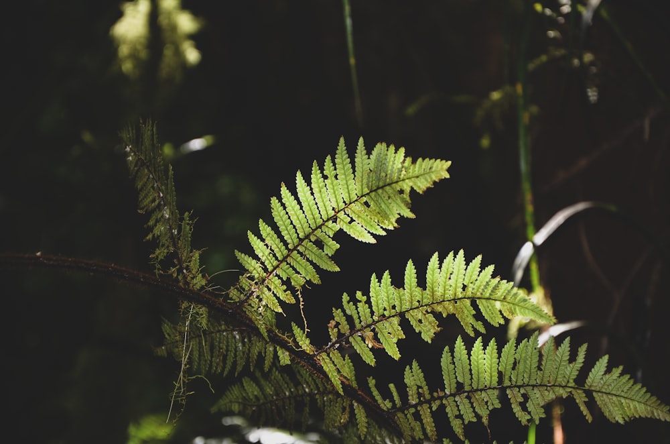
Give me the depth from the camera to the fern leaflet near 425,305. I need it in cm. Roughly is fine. 32
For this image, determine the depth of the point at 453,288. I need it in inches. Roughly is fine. 12
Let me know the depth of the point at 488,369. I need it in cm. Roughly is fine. 32
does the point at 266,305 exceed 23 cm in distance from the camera yes
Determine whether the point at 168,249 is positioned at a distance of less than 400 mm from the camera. yes
